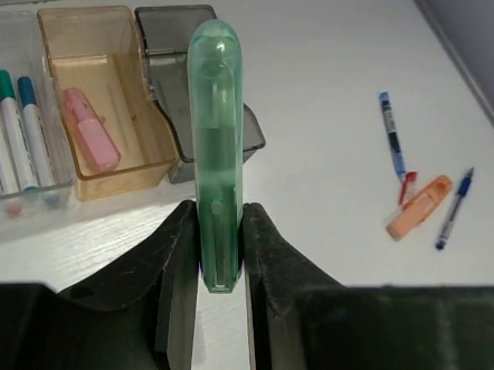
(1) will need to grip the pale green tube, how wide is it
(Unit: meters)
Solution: About 0.013 m
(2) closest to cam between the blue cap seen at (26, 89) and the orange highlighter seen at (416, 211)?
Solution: The blue cap
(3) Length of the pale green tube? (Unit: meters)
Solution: About 0.077 m
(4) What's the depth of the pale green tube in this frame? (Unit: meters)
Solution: About 0.105 m
